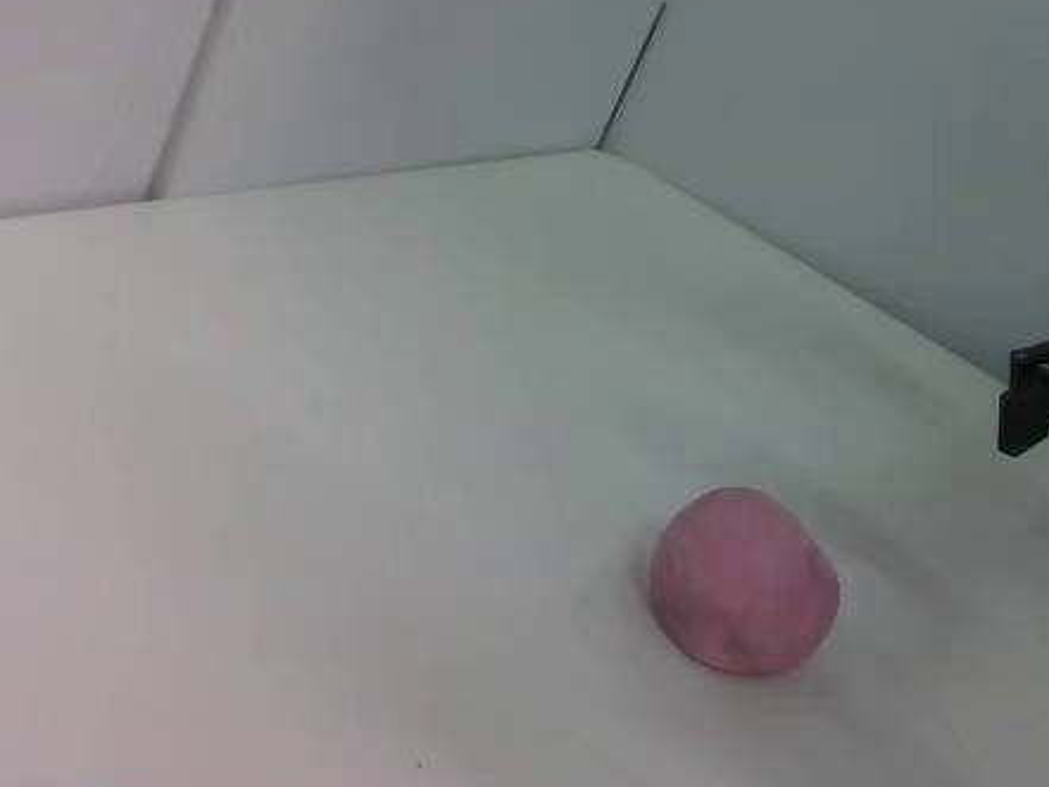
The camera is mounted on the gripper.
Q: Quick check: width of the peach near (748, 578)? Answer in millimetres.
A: Roughly 55 millimetres.
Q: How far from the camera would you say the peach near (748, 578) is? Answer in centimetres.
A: I'd say 45.5 centimetres.
